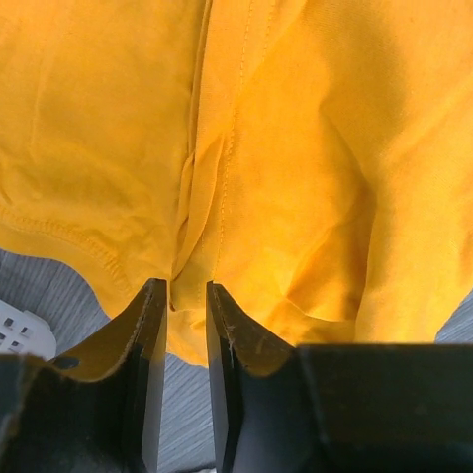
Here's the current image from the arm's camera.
> How far should I advance the hand so its fingertips are level with the cloth @ column 304, row 155?
3.4 centimetres or so.
> Does the end effector have to travel left to line up with the cloth @ column 304, row 155? Answer yes or no.
no
